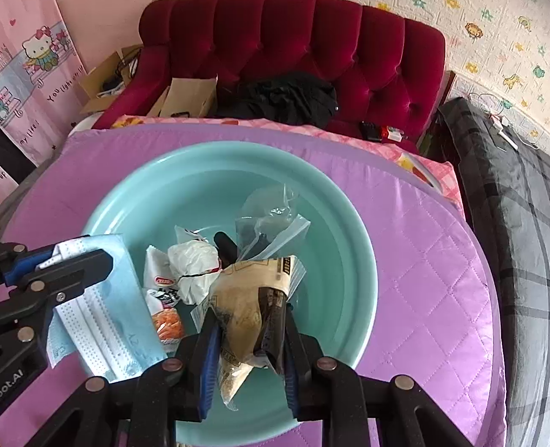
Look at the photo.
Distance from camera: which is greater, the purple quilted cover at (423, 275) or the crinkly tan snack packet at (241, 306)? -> the purple quilted cover
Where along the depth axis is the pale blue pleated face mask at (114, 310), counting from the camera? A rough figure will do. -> 12 centimeters
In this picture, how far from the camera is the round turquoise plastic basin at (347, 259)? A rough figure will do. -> 21 centimeters
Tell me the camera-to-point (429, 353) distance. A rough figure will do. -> 23 centimeters
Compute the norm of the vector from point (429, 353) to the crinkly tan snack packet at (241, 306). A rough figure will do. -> 26 centimeters
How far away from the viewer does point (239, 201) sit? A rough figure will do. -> 29 centimeters
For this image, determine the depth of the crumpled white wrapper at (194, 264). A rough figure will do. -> 22 centimeters
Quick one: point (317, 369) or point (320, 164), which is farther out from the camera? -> point (320, 164)
